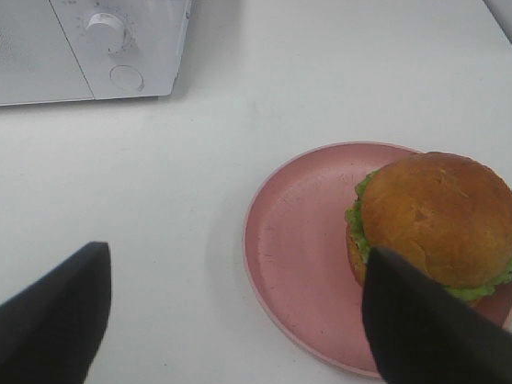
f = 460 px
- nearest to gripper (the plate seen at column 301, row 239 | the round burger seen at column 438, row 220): the round burger
